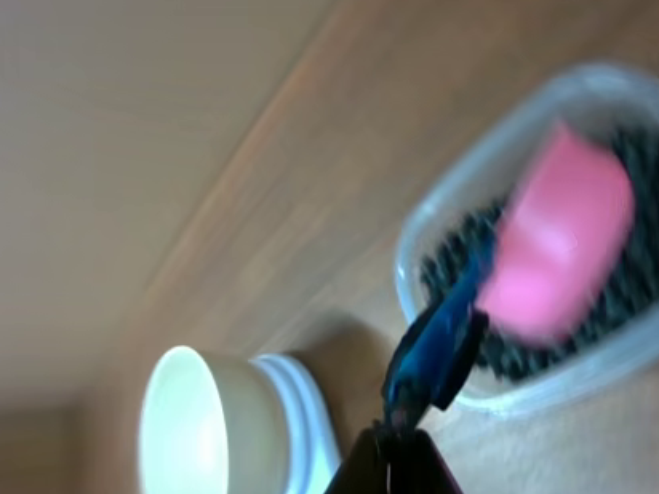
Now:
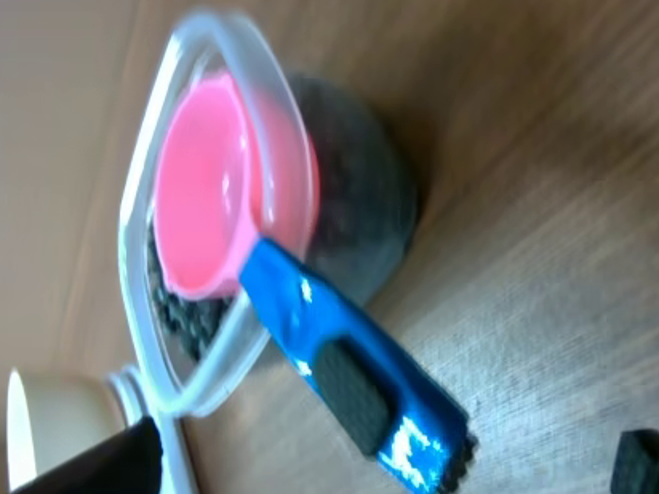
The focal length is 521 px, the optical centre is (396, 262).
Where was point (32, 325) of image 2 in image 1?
[103, 299]
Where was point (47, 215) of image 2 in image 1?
[161, 195]
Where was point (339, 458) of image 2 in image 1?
[572, 464]
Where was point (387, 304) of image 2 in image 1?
out of view
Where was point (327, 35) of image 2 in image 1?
hidden
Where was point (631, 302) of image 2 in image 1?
out of view
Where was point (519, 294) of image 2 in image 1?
out of view
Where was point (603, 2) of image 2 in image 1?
out of view
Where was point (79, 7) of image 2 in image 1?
[269, 10]
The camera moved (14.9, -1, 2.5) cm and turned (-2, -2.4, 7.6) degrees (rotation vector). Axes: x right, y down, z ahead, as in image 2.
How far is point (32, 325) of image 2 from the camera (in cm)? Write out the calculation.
Same point in image 1: (103, 299)
Lens distortion: small
Corrected for the turn = (103, 299) rotated by (2, 2.4, -7.6) degrees = (138, 316)
Shift in x = 138 - 32 = 106 px
Pixels from centre = 138 - 396 = -258 px
Depth = (focal length × move right - pixels from centre × move ahead) / shift = (521 × 14.9 - (-258) × 2.5) / 106 = (7762.9 - (-645)) / 106 = 8407.9 / 106 = 79.3 cm
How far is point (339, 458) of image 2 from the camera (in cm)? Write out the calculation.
Same point in image 1: (572, 464)
Lens distortion: small
Corrected for the turn = (572, 464) rotated by (2, 2.4, -7.6) degrees = (619, 420)
Shift in x = 619 - 339 = 280 px
Pixels from centre = 619 - 396 = 223 px
Depth = (focal length × move right - pixels from centre × move ahead) / shift = (521 × 14.9 - 223 × 2.5) / 280 = (7762.9 - 557.5) / 280 = 7205.4 / 280 = 25.7 cm
